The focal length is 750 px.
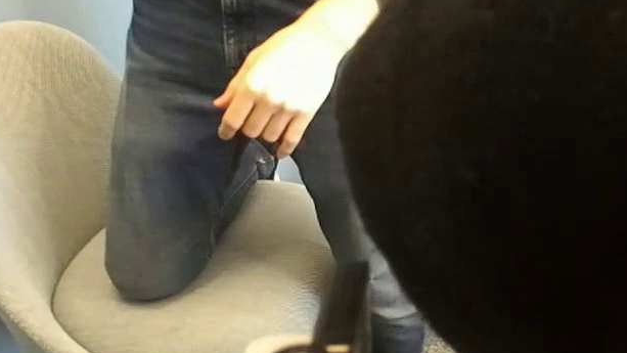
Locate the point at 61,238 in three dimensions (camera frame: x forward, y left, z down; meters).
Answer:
(1.193, 0.368, 0.094)

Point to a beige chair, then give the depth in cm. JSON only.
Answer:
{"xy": [9, 117], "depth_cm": 112.8}

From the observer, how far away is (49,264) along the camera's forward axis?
3.839 feet

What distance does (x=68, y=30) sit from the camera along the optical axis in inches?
47.98

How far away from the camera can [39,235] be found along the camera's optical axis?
3.802ft

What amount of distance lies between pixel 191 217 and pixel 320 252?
0.767 feet

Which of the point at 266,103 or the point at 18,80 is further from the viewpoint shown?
the point at 18,80

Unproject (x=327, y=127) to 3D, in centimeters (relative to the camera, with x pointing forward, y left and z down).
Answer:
(96.6, -2.0, -6.3)

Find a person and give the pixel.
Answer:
[224, 67]

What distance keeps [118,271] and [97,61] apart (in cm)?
34.3

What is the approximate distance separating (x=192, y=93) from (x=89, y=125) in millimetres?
390

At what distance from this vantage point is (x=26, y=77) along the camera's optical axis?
114.9cm

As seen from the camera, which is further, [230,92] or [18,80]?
[18,80]

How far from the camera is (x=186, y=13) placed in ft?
2.766

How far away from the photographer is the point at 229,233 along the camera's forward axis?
48.31 inches

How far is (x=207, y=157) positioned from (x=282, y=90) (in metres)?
0.239

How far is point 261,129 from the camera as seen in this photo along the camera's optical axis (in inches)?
30.41

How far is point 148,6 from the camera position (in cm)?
86.8
